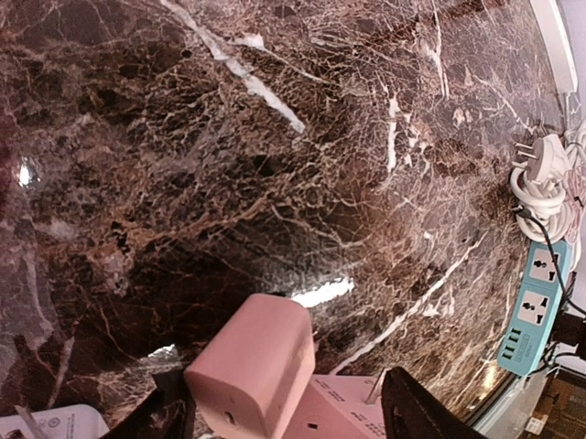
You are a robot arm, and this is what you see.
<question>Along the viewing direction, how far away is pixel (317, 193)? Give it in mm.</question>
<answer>133 millimeters</answer>
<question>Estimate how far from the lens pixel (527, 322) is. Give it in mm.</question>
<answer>266 millimeters</answer>
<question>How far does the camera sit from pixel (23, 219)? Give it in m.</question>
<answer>0.079 meters</answer>
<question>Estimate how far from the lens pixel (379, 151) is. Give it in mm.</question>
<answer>147 millimeters</answer>
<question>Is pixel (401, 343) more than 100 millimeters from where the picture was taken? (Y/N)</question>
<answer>Y</answer>
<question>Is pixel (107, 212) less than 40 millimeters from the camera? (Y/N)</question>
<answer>N</answer>
